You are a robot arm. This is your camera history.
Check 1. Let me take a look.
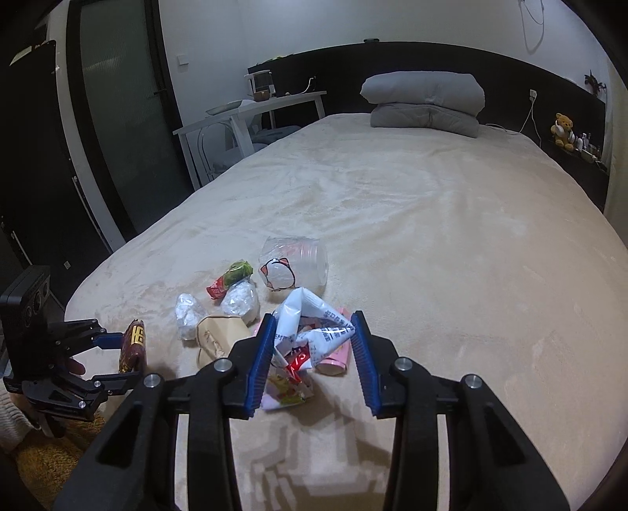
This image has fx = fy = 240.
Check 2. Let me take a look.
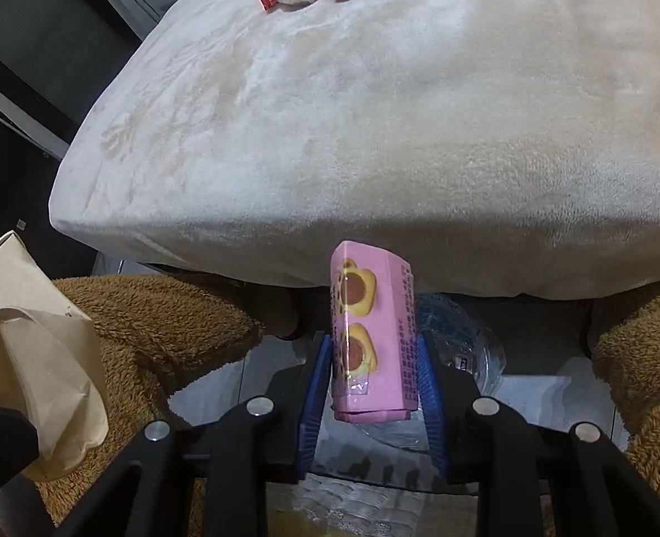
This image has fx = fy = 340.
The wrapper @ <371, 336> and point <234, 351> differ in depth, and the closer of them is the wrapper @ <371, 336>.
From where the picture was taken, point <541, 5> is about 18 centimetres away.
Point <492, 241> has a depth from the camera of 22 centimetres.
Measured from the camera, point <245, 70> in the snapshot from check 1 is 160 centimetres away.
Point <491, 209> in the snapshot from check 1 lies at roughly 39 centimetres from the camera.
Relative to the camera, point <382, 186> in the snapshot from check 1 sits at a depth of 51 centimetres.
